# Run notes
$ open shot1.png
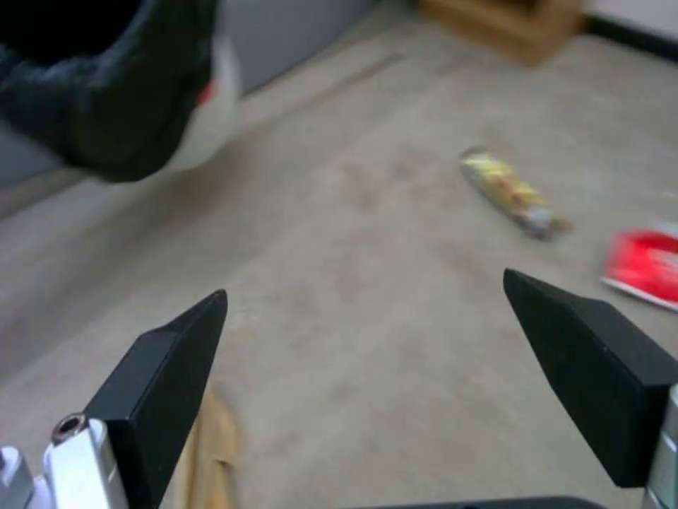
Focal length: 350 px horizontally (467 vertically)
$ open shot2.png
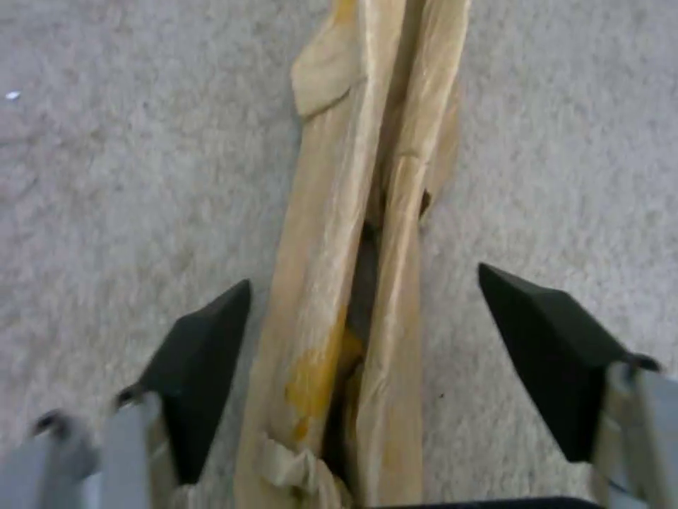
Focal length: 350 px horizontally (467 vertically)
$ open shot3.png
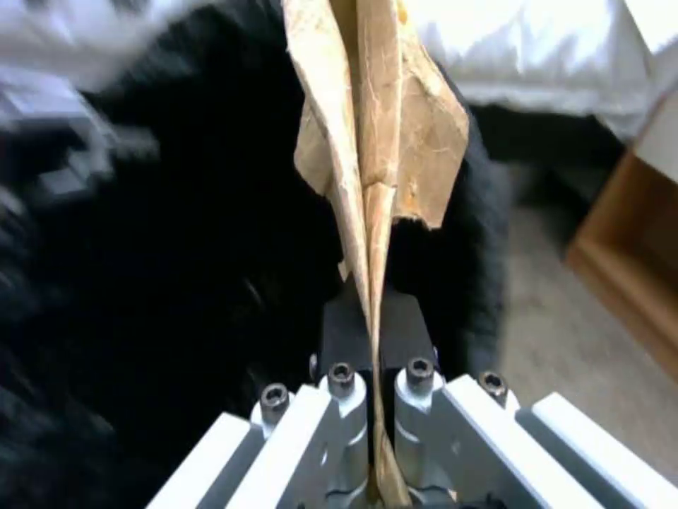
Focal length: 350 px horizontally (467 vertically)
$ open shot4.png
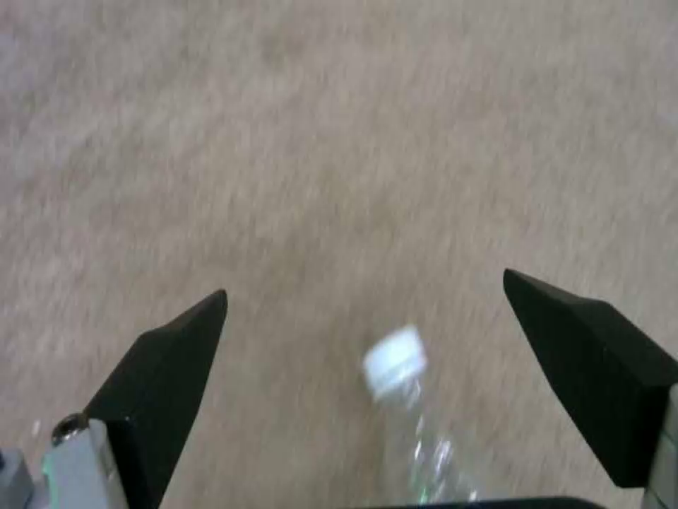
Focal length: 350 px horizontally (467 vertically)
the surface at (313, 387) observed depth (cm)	19.7
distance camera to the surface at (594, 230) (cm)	26.0
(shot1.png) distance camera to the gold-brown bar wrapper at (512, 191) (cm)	64.9
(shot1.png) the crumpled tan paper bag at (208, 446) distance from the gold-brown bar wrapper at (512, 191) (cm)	59.5
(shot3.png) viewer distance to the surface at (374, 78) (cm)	11.4
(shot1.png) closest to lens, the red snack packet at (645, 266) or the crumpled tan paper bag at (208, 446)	crumpled tan paper bag
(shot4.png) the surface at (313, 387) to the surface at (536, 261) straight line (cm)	17.0
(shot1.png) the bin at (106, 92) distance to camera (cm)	36.8
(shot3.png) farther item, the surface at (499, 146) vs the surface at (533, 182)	surface at (533, 182)
